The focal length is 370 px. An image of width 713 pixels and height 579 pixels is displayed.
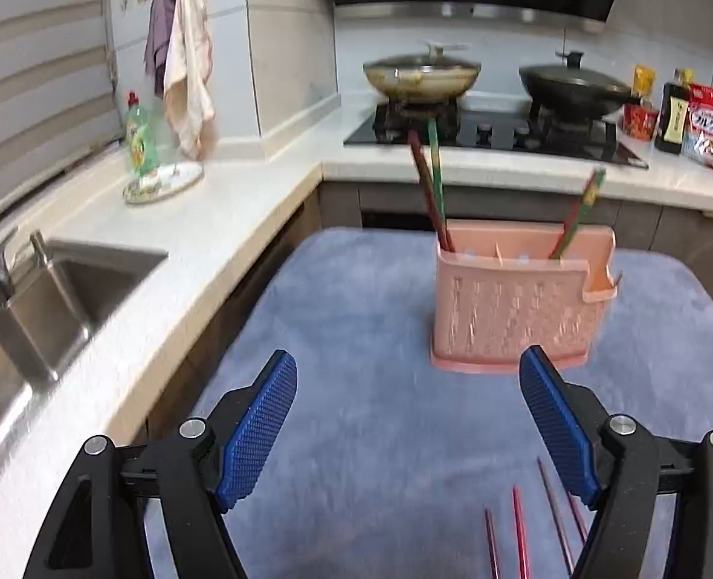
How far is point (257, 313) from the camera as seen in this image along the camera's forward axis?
48.7 cm

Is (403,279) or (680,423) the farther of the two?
(403,279)

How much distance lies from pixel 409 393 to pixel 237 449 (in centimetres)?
31.2

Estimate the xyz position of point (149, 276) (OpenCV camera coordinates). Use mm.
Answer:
(-294, -11, 469)

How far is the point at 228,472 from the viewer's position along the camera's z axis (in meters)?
0.07

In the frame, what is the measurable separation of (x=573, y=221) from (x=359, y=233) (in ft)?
1.23

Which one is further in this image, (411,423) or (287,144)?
(287,144)

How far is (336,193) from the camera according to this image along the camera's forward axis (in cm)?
81.1

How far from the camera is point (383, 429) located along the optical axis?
340mm

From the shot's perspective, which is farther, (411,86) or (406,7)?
(406,7)

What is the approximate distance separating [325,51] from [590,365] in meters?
1.15

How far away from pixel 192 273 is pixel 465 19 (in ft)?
3.66

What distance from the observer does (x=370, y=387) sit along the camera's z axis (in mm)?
380

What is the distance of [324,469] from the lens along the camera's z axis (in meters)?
0.31

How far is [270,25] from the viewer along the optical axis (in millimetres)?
686

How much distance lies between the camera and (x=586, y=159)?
701 mm

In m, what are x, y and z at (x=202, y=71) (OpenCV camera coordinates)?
(-0.363, -0.467, 0.675)

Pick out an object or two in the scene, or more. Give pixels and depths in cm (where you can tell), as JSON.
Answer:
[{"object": "shiny metal sink", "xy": [12, 343]}, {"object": "speckled white counter", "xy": [211, 216], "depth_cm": 59.8}, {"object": "pink plastic holder", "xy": [516, 310], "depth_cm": 32.2}]
